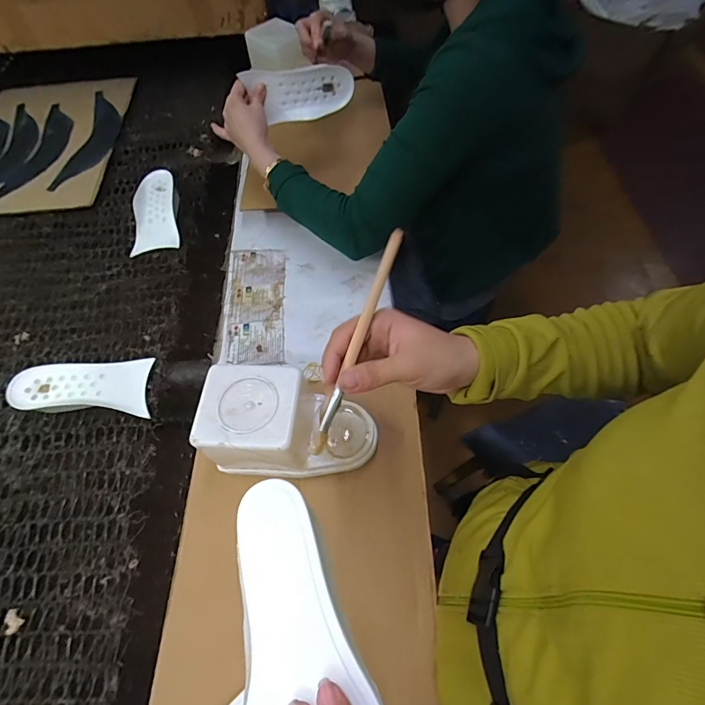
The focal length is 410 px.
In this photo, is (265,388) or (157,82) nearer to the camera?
(265,388)

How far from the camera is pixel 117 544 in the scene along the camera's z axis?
0.515m

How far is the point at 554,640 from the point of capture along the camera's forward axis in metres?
0.250

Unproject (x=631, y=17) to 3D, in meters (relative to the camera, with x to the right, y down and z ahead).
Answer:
(1.271, -1.524, 1.882)

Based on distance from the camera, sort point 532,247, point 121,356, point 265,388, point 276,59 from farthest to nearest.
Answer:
1. point 276,59
2. point 532,247
3. point 121,356
4. point 265,388

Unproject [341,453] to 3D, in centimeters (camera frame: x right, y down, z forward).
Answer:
(-1.3, 11.9, 49.0)

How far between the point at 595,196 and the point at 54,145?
5.816ft

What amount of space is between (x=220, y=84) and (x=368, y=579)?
111.1 centimetres

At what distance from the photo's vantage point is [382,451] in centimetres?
52.0

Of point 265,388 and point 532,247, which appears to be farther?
point 532,247

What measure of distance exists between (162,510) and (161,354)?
0.281 meters

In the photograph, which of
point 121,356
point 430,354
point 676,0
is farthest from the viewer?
point 676,0

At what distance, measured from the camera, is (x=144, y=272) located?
0.736m

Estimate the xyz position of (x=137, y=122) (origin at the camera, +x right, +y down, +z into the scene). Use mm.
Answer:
(-499, -535, 960)

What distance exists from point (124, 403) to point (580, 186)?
172.4cm

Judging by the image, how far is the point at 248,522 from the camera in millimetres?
280

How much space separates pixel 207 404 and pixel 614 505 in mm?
378

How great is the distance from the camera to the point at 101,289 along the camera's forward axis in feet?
2.365

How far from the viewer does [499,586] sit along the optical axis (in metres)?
0.326

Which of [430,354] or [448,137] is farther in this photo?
[448,137]

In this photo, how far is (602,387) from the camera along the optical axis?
1.216ft

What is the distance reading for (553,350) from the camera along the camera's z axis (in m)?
0.339

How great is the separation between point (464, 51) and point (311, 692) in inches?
24.63
